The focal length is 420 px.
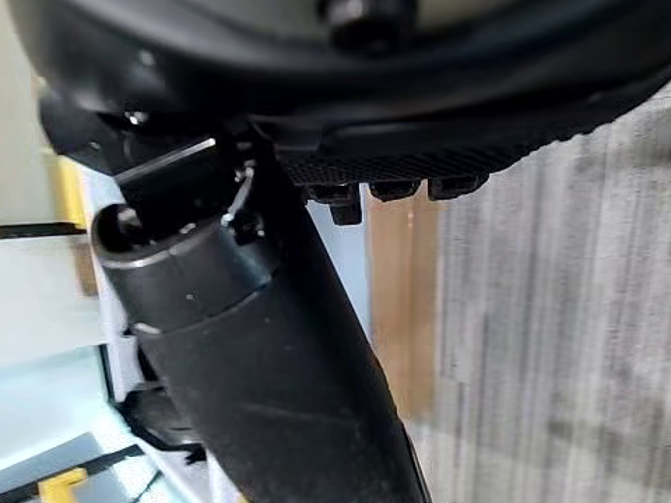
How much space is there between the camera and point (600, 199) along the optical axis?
1.865 ft

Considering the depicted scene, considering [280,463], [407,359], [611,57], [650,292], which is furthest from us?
[407,359]

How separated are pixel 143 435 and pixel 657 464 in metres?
0.755

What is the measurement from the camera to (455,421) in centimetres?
77.0

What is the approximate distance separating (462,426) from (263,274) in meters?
0.808

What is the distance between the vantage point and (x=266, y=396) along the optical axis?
2.76 inches

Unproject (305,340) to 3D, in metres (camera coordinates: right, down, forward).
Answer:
(-0.005, 0.015, 0.070)

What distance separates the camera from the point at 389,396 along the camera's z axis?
0.286ft

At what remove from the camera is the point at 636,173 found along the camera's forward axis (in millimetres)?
534

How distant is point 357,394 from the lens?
0.249 ft

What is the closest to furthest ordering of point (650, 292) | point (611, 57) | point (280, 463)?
point (611, 57), point (280, 463), point (650, 292)

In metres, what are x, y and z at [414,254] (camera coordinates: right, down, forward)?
(0.136, 0.009, 0.731)

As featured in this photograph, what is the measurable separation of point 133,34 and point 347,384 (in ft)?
0.194

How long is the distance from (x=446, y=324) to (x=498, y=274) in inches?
5.56

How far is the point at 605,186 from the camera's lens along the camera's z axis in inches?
22.12

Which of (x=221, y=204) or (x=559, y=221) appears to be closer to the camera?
(x=221, y=204)

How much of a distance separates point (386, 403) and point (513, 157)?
0.174 feet

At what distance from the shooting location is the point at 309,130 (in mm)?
63

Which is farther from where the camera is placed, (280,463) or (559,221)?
(559,221)

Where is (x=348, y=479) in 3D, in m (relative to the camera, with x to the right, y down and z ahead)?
(0.002, 0.045, 0.078)

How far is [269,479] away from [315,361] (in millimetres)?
26

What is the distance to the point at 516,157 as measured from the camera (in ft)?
0.253

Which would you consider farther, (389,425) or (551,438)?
(551,438)
